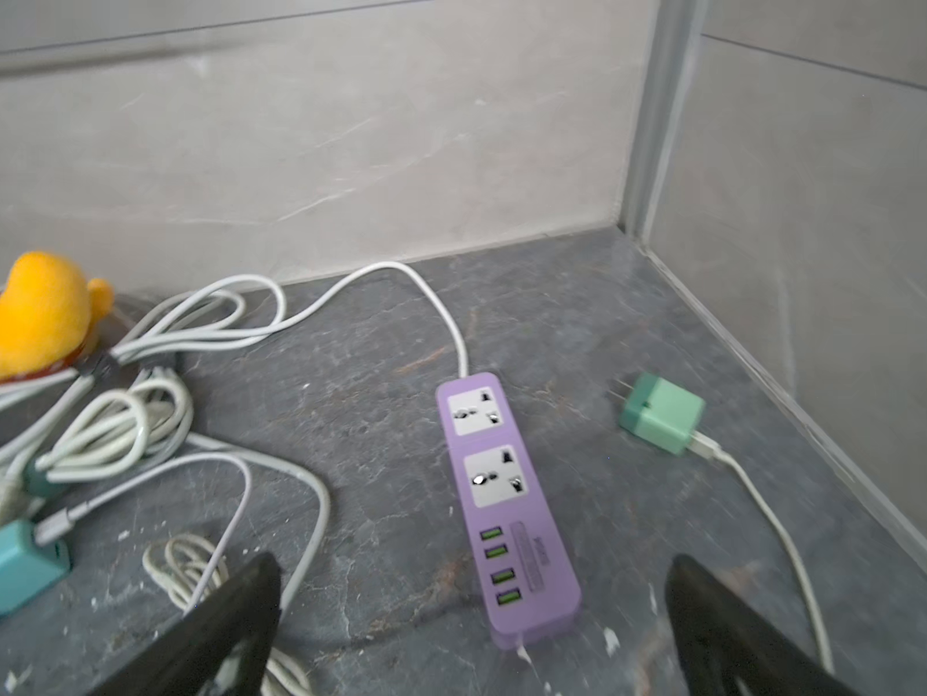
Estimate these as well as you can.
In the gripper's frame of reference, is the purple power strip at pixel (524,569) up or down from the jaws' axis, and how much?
105 mm down
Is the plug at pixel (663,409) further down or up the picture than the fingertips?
Up
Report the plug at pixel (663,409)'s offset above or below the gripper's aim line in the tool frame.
72 mm down
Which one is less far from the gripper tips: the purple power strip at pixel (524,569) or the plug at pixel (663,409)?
The purple power strip
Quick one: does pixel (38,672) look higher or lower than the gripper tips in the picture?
Lower
